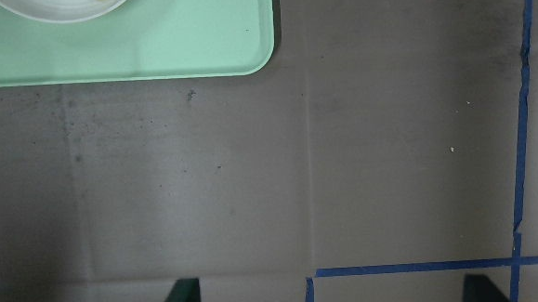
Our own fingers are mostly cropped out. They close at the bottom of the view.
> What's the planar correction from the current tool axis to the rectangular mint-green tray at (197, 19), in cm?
left by 11.5 cm, up by 14.2 cm
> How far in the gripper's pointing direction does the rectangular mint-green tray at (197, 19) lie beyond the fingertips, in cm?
29.0 cm
